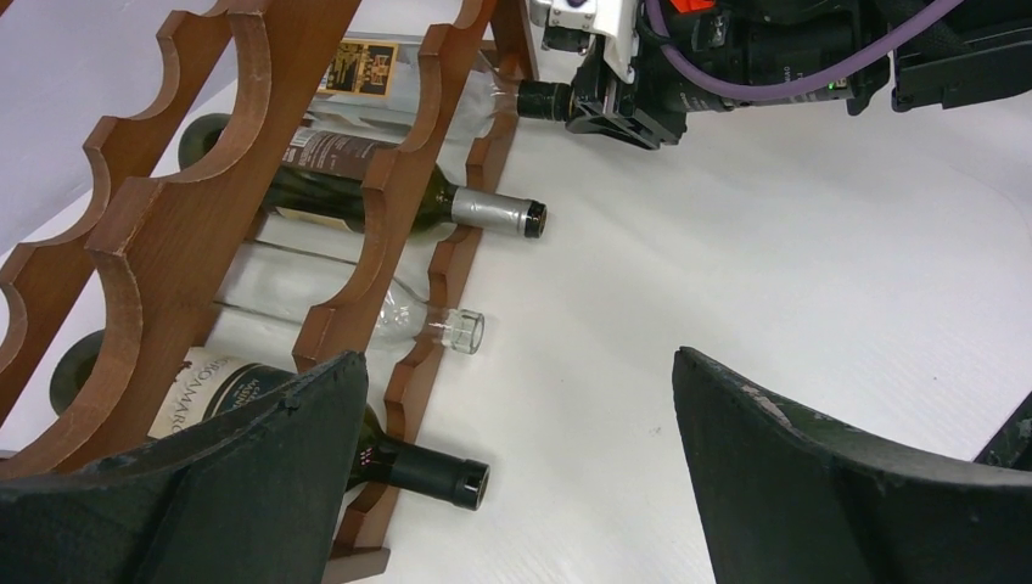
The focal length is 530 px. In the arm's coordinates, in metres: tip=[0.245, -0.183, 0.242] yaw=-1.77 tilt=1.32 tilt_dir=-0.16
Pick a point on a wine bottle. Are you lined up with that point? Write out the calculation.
Wine bottle: at (220, 382)
Going straight down, the gripper lands at: (585, 461)
Gap right in the image ≈ -0.220 m
Gap up in the image ≈ 0.044 m
Image right, in the arm's axes = (cos(yaw), sin(yaw)) = (cos(-1.77), sin(-1.77)) = (-0.198, -0.980)
Image up, in the arm's axes = (-sin(yaw), cos(yaw)) = (0.980, -0.198)
Move = gap right × image right + gap up × image up = -0.220 × (-0.198, -0.980) + 0.044 × (0.980, -0.198) = (0.087, 0.207) m
Goal = tip + move = (0.245, -0.183) + (0.087, 0.207) = (0.332, 0.024) m
Length of the move = √(0.087² + 0.207²) = 0.225 m
Lined up (within 0.02 m)? 0.225 ≥ 0.02, so no
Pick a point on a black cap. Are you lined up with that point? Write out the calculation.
Black cap: at (539, 209)
Going straight down, the gripper lands at: (585, 461)
Gap right in the image ≈ -0.020 m
Gap up in the image ≈ 0.175 m
Image right, in the arm's axes = (cos(yaw), sin(yaw)) = (cos(-1.77), sin(-1.77)) = (-0.198, -0.980)
Image up, in the arm's axes = (-sin(yaw), cos(yaw)) = (0.980, -0.198)
Move = gap right × image right + gap up × image up = -0.020 × (-0.198, -0.980) + 0.175 × (0.980, -0.198) = (0.175, -0.015) m
Goal = tip + move = (0.245, -0.183) + (0.175, -0.015) = (0.420, -0.198) m
Length of the move = √(0.175² + (-0.015)²) = 0.176 m
Lined up (within 0.02 m)? 0.176 ≥ 0.02, so no
